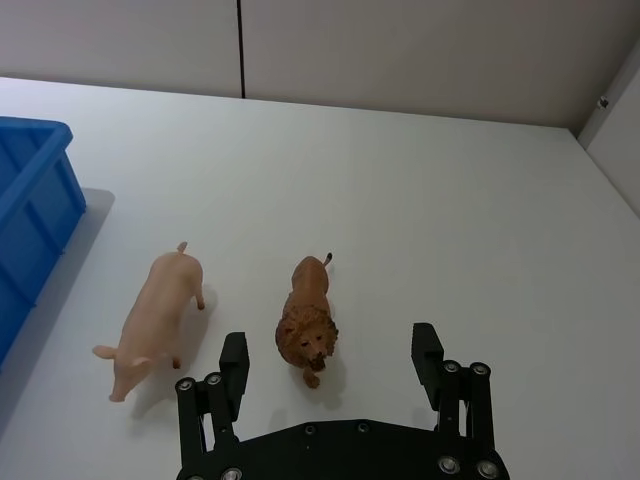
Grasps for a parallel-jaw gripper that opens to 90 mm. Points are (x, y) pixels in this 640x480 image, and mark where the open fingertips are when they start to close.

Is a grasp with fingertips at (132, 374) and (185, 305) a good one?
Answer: No

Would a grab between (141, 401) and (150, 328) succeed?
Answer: No

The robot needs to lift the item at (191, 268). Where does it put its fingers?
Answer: [[118, 332], [203, 343]]

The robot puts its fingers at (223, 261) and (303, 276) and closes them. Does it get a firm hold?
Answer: No

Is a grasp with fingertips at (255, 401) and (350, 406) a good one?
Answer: No

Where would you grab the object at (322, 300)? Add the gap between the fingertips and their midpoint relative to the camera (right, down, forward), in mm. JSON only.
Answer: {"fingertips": [[265, 308], [344, 313]], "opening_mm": 49, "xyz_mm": [-8, 43, 241]}

